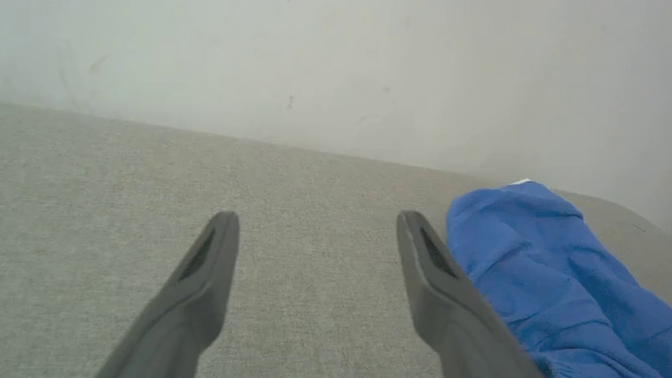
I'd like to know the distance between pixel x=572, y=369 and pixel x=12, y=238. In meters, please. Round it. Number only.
0.30
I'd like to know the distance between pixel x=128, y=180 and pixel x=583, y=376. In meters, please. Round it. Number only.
0.30
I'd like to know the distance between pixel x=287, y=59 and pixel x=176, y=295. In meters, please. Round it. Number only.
0.46
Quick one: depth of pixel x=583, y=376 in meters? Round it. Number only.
0.21
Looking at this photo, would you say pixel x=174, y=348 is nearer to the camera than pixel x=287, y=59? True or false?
True.
